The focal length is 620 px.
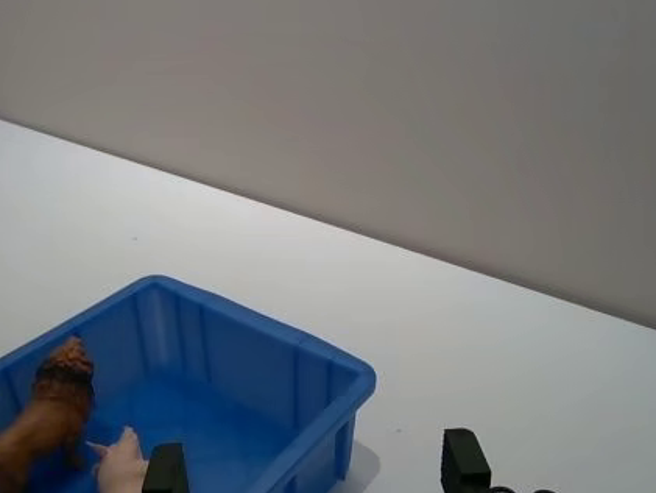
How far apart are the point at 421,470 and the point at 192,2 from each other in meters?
0.50

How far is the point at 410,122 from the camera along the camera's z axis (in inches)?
21.85

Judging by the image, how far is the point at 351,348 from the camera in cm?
46.3

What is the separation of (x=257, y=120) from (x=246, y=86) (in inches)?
1.39

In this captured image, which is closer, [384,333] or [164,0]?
[384,333]

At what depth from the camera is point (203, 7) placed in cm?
62.3

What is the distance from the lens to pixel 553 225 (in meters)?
0.52

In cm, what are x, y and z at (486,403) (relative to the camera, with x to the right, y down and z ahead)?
(10.8, 10.7, 41.7)

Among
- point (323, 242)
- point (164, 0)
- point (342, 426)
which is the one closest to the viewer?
point (342, 426)

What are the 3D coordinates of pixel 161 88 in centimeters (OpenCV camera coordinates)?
(-18.9, -17.8, 70.0)

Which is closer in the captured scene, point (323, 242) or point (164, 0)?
point (323, 242)

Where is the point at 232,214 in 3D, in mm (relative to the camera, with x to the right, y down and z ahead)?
(-99, -33, 642)

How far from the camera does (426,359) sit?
45.5 centimetres

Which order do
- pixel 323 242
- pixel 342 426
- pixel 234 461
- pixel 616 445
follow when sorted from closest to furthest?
pixel 342 426 < pixel 234 461 < pixel 616 445 < pixel 323 242

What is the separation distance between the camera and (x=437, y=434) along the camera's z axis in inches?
15.31

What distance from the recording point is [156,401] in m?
0.40

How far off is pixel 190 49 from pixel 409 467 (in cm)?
48.6

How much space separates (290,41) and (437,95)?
0.15 metres

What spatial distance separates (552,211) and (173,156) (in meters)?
0.43

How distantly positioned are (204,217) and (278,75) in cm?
15.9

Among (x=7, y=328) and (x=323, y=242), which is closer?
(x=7, y=328)

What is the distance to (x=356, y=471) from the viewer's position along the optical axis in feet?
1.17

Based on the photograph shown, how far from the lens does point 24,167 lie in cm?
74.0
